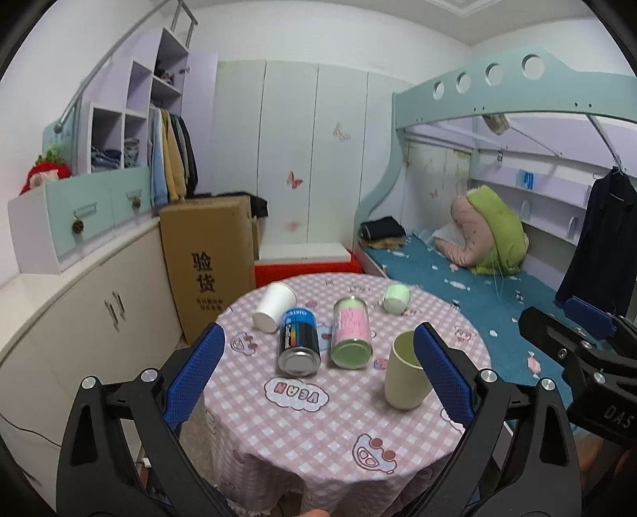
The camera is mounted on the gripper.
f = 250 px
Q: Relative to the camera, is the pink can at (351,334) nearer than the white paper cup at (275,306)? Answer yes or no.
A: yes
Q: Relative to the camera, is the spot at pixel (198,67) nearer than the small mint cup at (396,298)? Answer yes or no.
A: no
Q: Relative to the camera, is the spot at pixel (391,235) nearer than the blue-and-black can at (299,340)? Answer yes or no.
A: no
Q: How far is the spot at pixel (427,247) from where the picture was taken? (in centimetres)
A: roughly 180.7 centimetres
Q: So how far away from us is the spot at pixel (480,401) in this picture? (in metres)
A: roughly 0.055 metres
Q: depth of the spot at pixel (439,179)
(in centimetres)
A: roughly 192.5 centimetres
